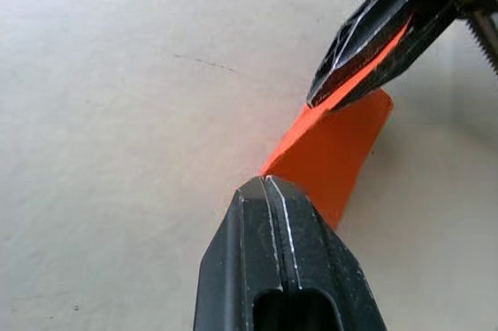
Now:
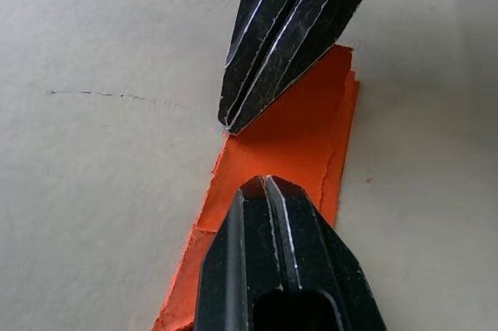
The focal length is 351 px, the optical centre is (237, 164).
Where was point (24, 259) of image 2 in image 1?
[157, 149]
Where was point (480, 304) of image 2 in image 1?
[434, 239]
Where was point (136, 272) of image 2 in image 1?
[225, 171]
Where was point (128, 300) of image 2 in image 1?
[219, 185]
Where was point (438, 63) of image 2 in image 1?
[435, 90]
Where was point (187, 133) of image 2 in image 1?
[262, 99]
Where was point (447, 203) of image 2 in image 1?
[424, 178]
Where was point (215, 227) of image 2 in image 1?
[275, 157]
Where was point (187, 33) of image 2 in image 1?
[267, 36]
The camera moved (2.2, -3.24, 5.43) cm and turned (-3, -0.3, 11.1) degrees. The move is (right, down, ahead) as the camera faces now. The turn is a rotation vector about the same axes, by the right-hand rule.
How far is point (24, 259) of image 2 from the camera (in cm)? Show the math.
In image 1: (157, 149)
Lens distortion: small
Corrected for the turn = (157, 149) rotated by (3, 0.3, -11.1) degrees = (156, 146)
Disparity in x = 156 - 24 = 132 px
Pixels from centre = 156 - 237 = -81 px
Depth = (focal length × move right - pixels from centre × move ahead) / disparity = (351 × 2.2 - (-81) × 5.43) / 132 = (772.2 - (-439.83)) / 132 = 1212.03 / 132 = 9.2 cm
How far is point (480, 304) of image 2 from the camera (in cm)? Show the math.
In image 1: (434, 239)
Lens distortion: too large to triangulate
Depth ≈ 9.7 cm
